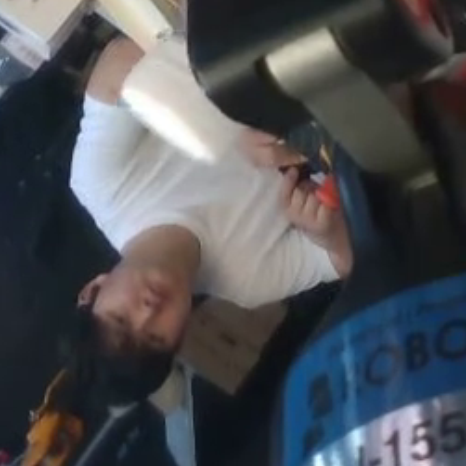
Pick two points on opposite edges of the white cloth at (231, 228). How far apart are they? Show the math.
True size ≈ 51.7 cm
Endpoints: (72, 162), (336, 273)
Size in the image = √((336 - 72)² + (273 - 162)²) = 286 px
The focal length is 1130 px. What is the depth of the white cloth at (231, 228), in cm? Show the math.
Depth = focal length · true size / size in the image = 1130 · 51.7 / 286 = 204.3 cm
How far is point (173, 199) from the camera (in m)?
2.037
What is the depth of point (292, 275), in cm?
205.1
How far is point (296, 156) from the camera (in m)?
1.746
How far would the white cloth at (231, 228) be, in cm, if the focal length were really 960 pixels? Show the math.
Depth = focal length · true size / size in the image = 960 · 51.7 / 286 = 173.5 cm
